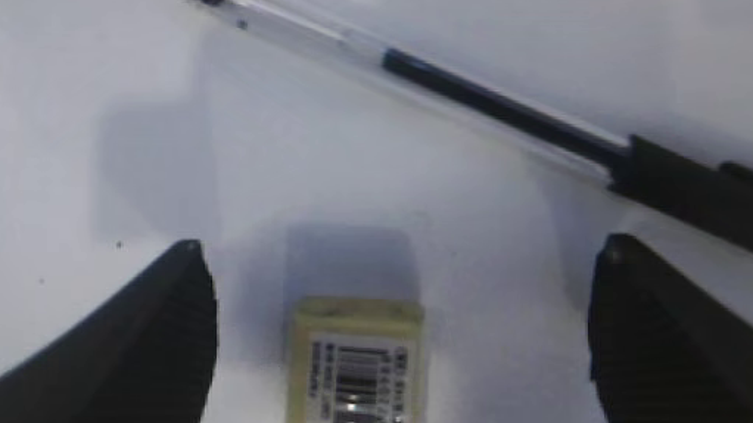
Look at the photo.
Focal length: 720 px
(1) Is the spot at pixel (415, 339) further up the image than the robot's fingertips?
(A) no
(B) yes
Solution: (A)
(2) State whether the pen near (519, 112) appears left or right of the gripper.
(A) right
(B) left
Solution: (A)
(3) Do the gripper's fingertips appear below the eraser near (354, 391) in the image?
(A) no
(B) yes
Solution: (A)
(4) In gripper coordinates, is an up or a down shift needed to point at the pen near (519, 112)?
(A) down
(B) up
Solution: (B)
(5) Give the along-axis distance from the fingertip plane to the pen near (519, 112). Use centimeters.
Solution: 1.2 centimeters
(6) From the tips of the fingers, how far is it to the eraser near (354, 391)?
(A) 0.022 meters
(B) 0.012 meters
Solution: (A)
